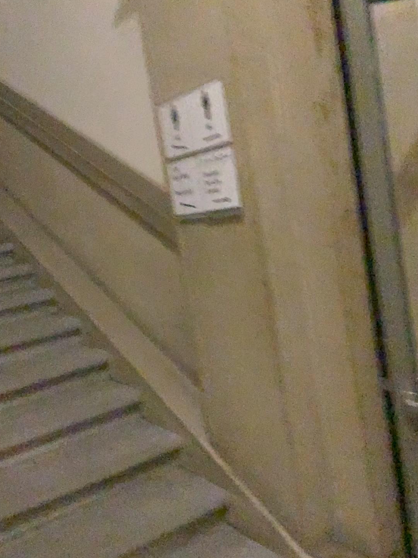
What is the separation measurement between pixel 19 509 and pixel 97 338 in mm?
1028

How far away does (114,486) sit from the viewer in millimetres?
2555

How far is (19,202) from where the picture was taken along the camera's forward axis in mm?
4305

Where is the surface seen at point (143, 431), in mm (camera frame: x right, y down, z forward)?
(-300, 698, 2832)

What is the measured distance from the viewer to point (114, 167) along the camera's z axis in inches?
119

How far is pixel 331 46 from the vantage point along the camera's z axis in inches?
60.2

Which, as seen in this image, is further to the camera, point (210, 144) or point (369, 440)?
point (210, 144)

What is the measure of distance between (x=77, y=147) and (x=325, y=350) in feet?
6.20

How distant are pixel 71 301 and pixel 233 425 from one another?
57.9 inches

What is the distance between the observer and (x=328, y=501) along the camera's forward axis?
2.22m

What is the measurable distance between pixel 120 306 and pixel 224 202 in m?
1.39

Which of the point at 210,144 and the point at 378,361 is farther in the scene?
the point at 210,144

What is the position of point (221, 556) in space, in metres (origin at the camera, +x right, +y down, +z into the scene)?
(0.05, 1.02, 2.28)

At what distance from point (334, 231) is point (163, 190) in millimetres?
805

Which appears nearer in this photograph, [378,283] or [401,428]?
[378,283]

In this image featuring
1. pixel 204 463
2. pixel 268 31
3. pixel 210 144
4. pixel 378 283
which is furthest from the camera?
pixel 204 463

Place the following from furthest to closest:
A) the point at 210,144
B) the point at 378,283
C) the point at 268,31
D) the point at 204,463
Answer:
the point at 204,463
the point at 210,144
the point at 268,31
the point at 378,283

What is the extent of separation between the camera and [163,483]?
2535 mm

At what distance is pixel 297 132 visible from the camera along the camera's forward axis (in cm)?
198

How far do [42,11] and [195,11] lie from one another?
214 centimetres

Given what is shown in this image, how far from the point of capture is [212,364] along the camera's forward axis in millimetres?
2376

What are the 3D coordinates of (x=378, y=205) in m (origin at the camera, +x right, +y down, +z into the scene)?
(0.43, -0.19, 1.55)

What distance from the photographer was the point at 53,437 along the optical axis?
9.05ft
